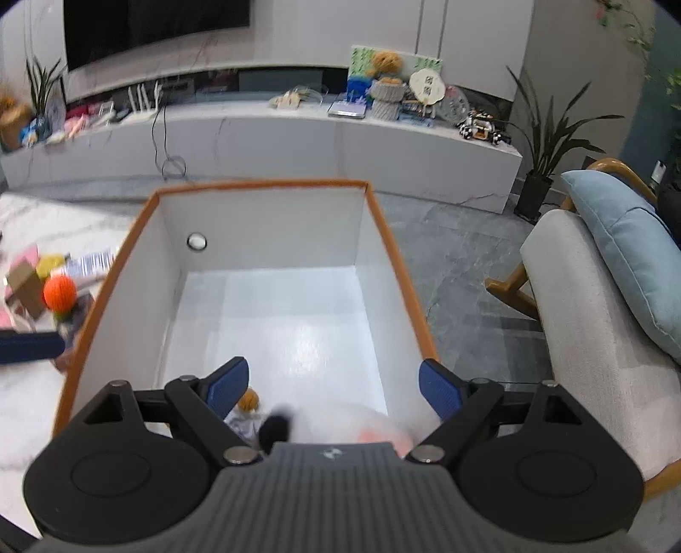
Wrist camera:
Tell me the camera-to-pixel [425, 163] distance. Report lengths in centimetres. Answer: 118.4
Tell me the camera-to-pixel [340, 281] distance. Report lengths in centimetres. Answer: 34.8
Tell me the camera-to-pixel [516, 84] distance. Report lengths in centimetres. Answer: 105.8
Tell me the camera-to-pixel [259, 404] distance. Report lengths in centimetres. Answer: 25.0
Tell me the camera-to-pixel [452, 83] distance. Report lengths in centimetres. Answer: 113.0
